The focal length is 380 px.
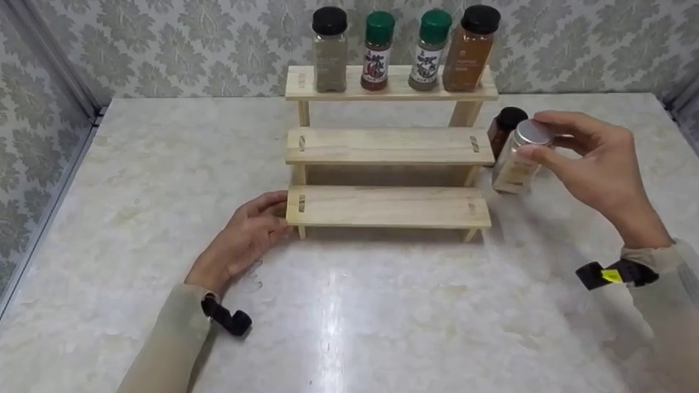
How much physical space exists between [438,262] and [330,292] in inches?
6.51

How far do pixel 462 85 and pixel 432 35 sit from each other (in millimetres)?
88

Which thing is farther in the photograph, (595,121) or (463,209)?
(463,209)

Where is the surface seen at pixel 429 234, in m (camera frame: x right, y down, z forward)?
(0.122, 0.059, 0.612)

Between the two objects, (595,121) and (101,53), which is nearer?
(595,121)

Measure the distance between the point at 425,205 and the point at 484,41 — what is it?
23.1 centimetres

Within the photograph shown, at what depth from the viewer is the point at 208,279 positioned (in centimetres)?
50.0

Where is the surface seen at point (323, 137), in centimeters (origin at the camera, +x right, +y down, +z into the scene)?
(-3.8, -8.7, 56.3)

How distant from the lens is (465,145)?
568 millimetres

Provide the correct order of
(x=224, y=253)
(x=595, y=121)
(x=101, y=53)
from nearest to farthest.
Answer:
(x=595, y=121) → (x=224, y=253) → (x=101, y=53)

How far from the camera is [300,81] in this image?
543 millimetres

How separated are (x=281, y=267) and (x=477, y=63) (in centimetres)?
38.7

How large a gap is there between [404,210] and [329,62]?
0.237 meters

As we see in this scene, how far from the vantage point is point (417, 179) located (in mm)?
664

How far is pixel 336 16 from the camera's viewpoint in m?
0.461

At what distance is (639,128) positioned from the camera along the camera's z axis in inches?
29.48

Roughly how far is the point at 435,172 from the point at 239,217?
0.339 meters

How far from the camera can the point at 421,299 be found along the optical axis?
0.554 meters

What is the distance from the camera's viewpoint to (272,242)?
579mm

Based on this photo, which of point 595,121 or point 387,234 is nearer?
point 595,121

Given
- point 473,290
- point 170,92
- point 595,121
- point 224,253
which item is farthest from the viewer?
point 170,92

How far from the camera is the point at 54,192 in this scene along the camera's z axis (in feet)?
2.224

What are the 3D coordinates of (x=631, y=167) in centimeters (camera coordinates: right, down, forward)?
(29.3, -3.0, 43.0)
